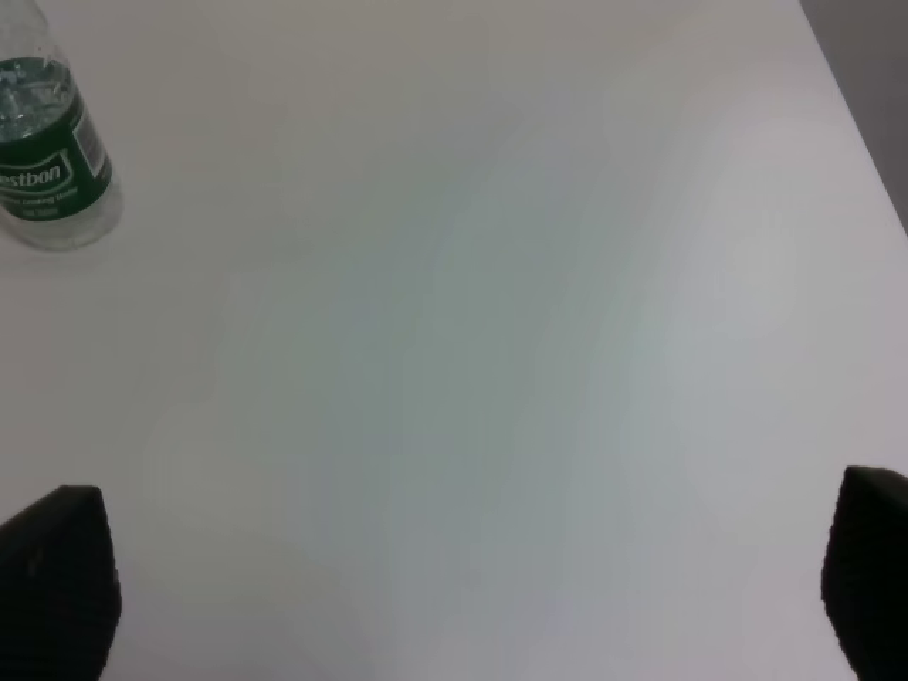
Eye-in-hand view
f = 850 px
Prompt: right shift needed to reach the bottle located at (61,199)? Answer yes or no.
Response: No

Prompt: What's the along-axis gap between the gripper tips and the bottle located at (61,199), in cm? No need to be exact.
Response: Approximately 26 centimeters

